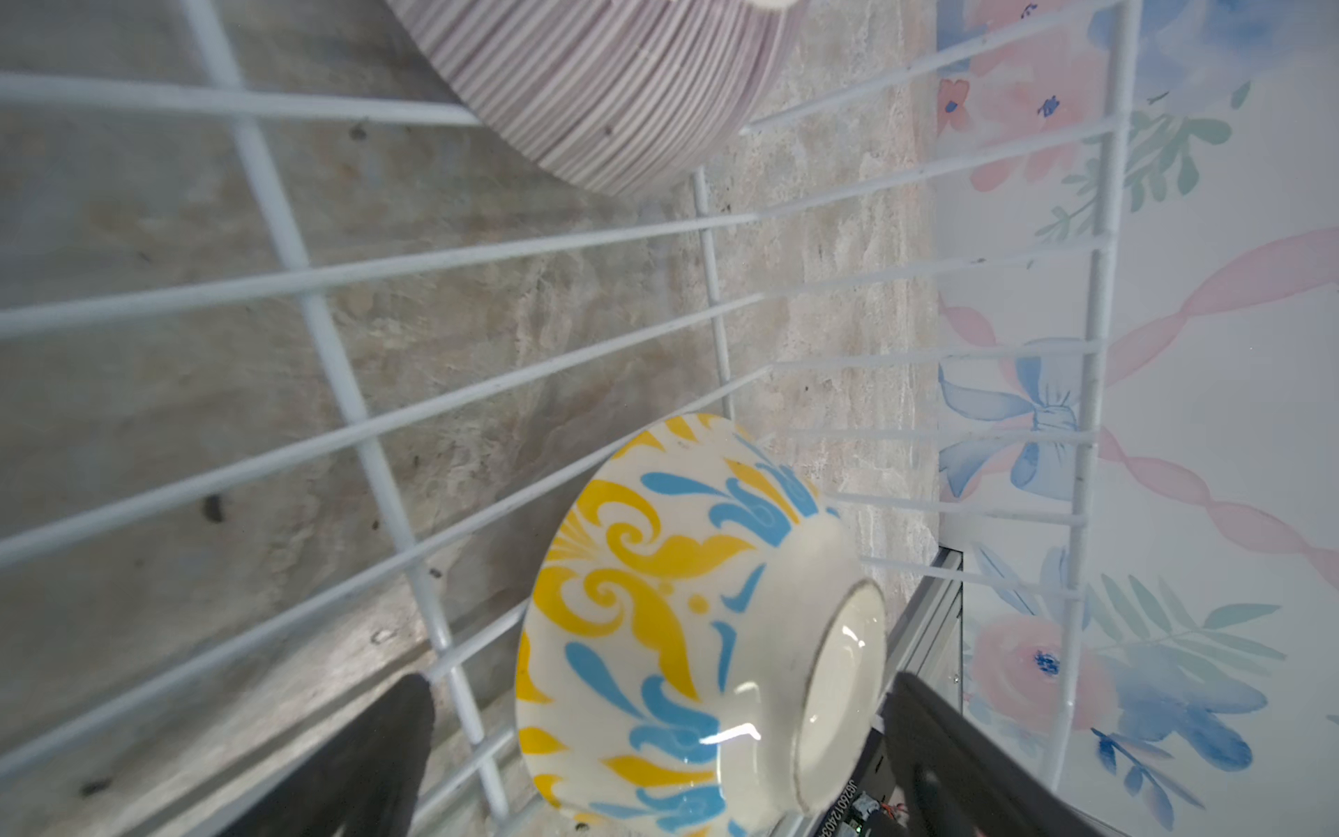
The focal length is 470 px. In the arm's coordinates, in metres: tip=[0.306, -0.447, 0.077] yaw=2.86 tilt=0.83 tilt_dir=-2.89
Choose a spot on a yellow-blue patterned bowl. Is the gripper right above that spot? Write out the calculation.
Yellow-blue patterned bowl: at (699, 667)
Where the gripper would land: (632, 684)
Offset right in the picture ≈ 0.009 m
Offset up in the picture ≈ 0.004 m
Picture right, in the arm's axes = (cos(yaw), sin(yaw)) = (cos(2.86), sin(2.86)) = (-0.961, 0.278)
Picture up, in the arm's axes = (-sin(yaw), cos(yaw)) = (-0.278, -0.961)
Move = offset right × picture right + offset up × picture up = 0.009 × (-0.961, 0.278) + 0.004 × (-0.278, -0.961) = (-0.010, -0.001) m
Target = tip + move = (0.306, -0.447) + (-0.010, -0.001) = (0.296, -0.448) m
Length of the move = √((-0.010)² + (-0.001)²) = 0.010 m
Lined up (within 0.02 m)? 0.010 < 0.02, so yes
